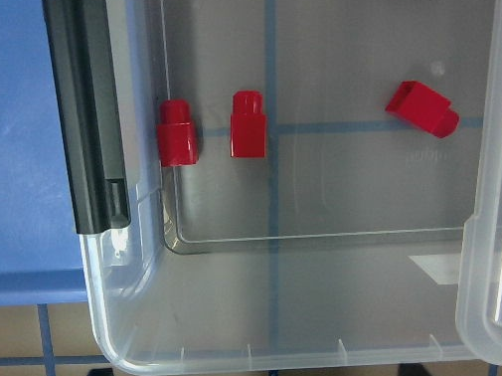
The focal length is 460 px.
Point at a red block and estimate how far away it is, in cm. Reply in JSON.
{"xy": [417, 103], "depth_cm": 39.5}
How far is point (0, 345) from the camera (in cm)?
49.0
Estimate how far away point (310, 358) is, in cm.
30.6
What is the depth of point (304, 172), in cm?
44.3
